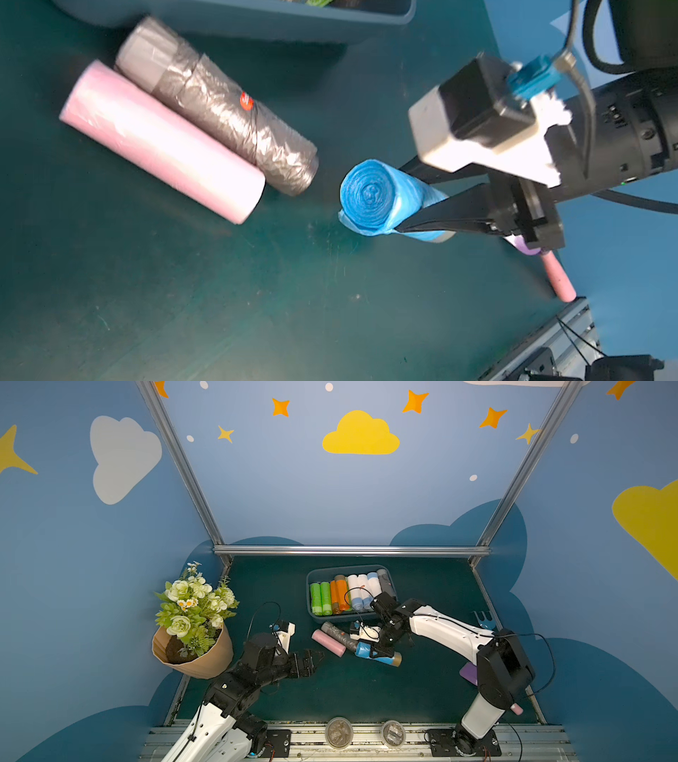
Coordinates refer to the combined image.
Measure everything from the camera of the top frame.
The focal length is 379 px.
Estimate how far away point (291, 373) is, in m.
0.29
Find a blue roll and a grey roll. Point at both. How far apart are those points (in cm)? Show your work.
Blue roll: at (370, 195), depth: about 26.3 cm
Grey roll: at (220, 107), depth: about 25.5 cm
Offset in the image plane: about 11.7 cm
Depth offset = 26.3 - 25.5 = 0.8 cm
Straight-line distance = sqrt(offset in the image plane^2 + depth offset^2) = sqrt(11.7^2 + 0.8^2) = 11.7 cm
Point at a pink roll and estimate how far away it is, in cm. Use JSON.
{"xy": [161, 141], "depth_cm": 23.0}
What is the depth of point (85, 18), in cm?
24.2
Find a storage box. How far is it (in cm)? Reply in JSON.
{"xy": [173, 3], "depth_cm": 23.1}
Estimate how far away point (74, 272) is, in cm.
21.9
